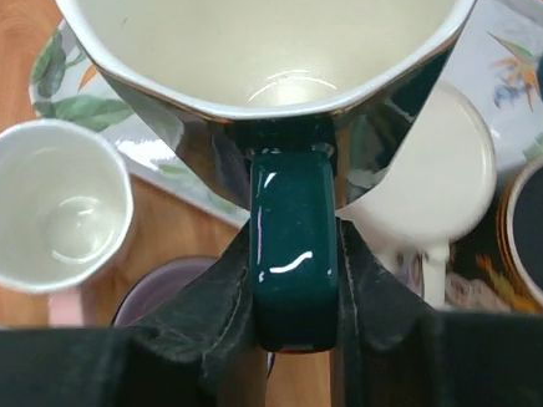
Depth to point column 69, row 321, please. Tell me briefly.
That's 266 mm.
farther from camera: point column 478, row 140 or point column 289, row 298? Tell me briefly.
That's point column 478, row 140.
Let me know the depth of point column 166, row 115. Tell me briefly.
98 mm.
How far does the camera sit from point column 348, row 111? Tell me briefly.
Its depth is about 92 mm.
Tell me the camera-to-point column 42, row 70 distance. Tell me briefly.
I'd estimate 371 mm.
